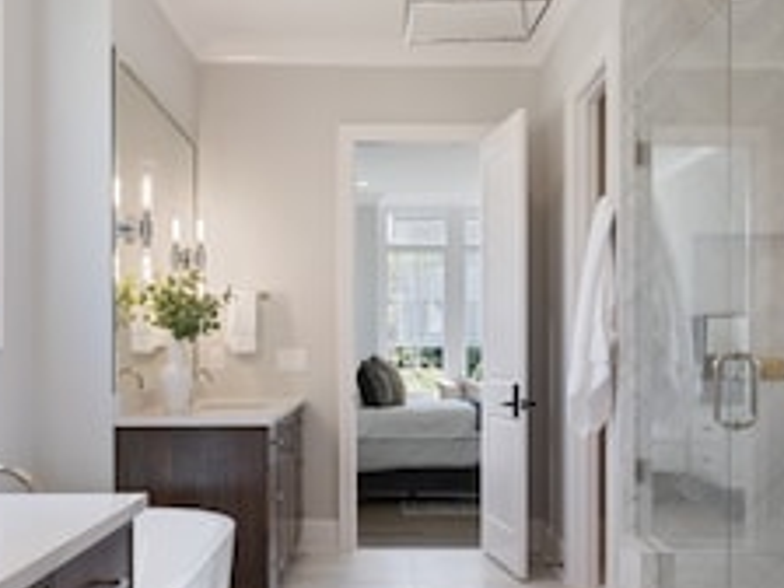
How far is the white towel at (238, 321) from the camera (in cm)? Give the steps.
Endpoints: (241, 289), (240, 355)
Physical size ≈ 34.8 cm
Size in pixels = sqrt((241 - 240)^2 + (355 - 289)^2) = 66 px
Focal length ≈ 1090 px
Depth = focal length * physical size / size in pixels = 1090 * 34.8 / 66 = 574.7 cm
